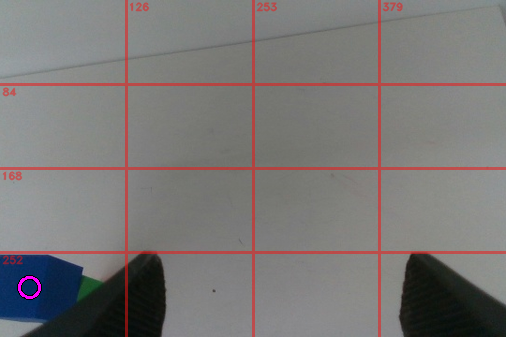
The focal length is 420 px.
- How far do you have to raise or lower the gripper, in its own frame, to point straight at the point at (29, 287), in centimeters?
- 15 cm down
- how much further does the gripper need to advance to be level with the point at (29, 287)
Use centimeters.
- Around 20 cm
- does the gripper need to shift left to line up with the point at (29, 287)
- Yes
